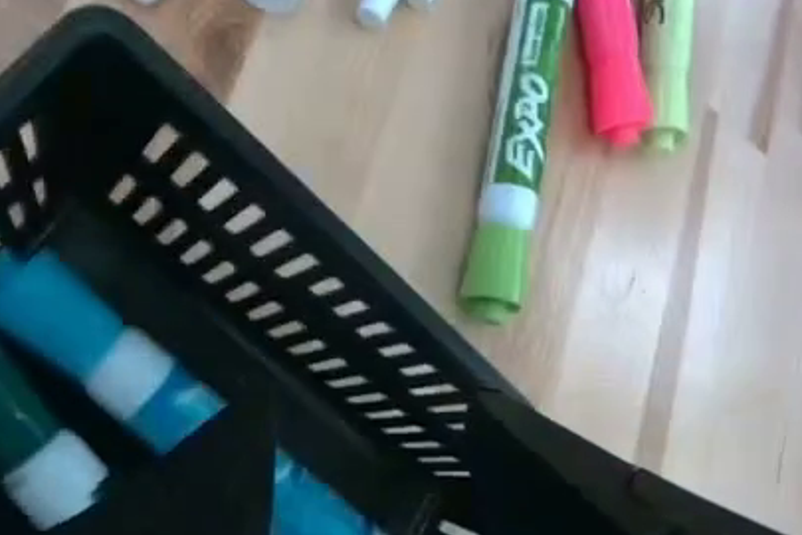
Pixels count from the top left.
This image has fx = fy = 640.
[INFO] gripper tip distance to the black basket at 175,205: 58 mm
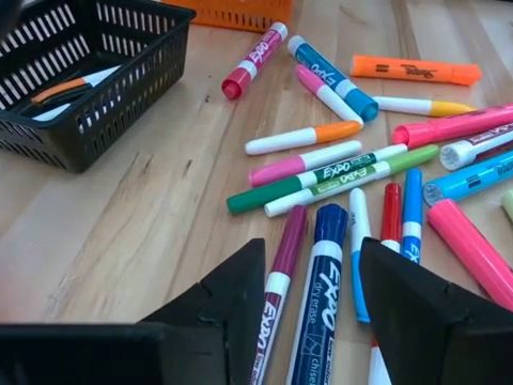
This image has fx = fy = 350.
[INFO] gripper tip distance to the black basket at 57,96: 239 mm
